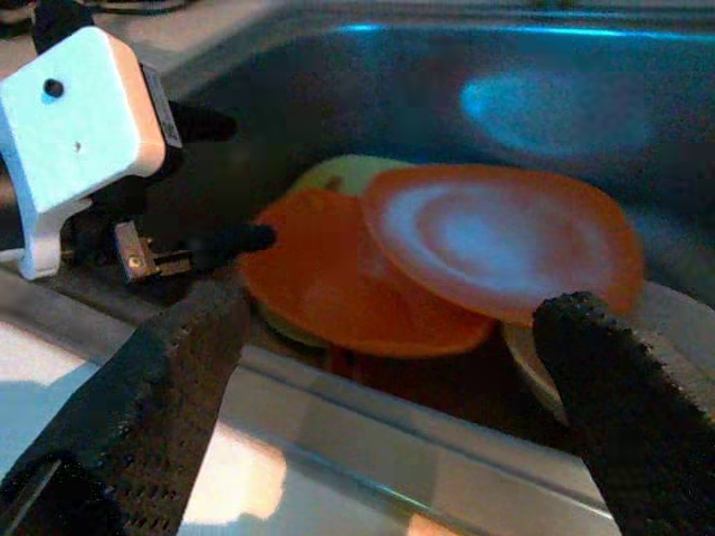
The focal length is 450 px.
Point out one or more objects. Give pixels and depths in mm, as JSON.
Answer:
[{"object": "grey dish", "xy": [680, 324], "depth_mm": 312}]

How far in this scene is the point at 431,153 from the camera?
0.45 m

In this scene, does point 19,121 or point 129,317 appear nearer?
point 19,121

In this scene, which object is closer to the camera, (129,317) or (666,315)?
(129,317)

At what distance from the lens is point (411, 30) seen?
0.39 m

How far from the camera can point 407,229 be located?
0.33 metres

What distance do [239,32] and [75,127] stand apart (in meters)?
0.34

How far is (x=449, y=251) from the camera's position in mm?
312

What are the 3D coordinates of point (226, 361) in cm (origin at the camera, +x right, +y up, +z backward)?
(-2.6, -2.0, -9.2)

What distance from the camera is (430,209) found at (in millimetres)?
351

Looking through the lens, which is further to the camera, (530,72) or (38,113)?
(530,72)

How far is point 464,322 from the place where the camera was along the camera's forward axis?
0.913 feet

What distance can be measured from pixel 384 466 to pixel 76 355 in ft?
0.39

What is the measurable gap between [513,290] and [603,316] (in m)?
0.20

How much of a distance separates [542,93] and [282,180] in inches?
9.86

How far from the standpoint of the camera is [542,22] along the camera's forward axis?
0.35 meters

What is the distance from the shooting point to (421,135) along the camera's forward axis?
44.2cm

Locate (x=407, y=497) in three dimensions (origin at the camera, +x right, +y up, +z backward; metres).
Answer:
(0.014, -0.062, -0.118)
